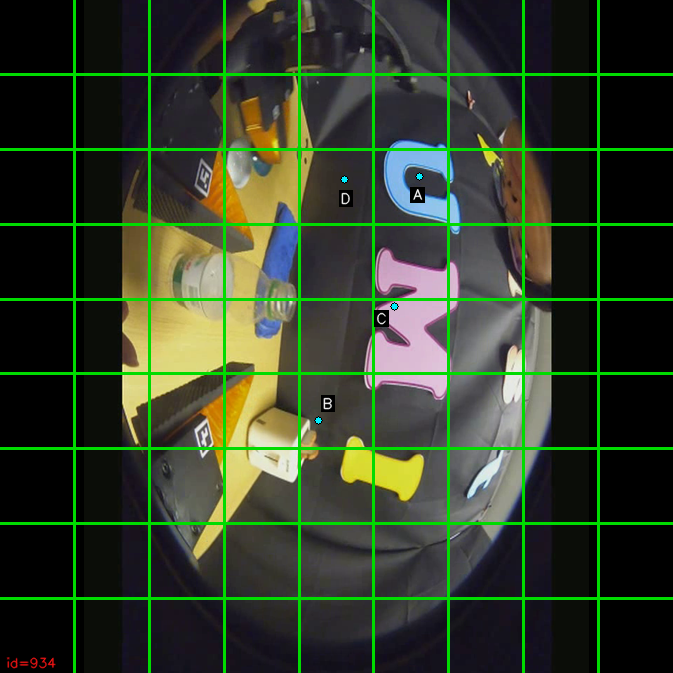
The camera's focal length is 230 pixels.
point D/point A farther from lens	point D
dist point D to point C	0.444 meters
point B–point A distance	0.849 meters
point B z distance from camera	0.683 meters
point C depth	0.596 meters
